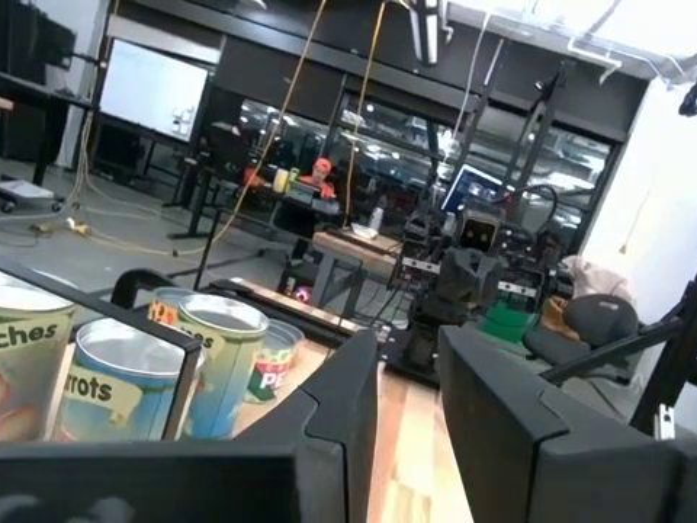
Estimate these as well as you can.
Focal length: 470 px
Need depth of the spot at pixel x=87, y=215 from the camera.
420.6 centimeters
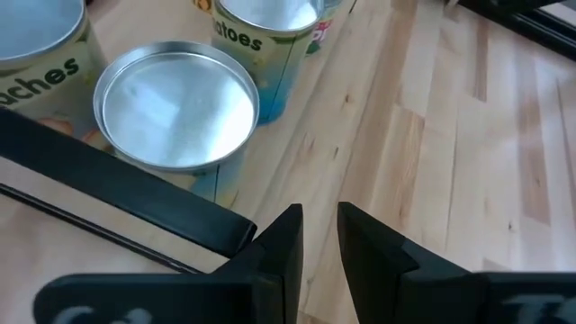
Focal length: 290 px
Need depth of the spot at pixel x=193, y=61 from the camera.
14.7 centimeters
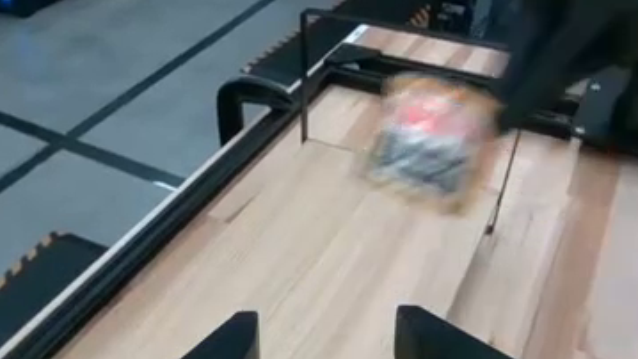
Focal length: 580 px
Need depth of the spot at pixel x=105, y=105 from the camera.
238.8 centimeters
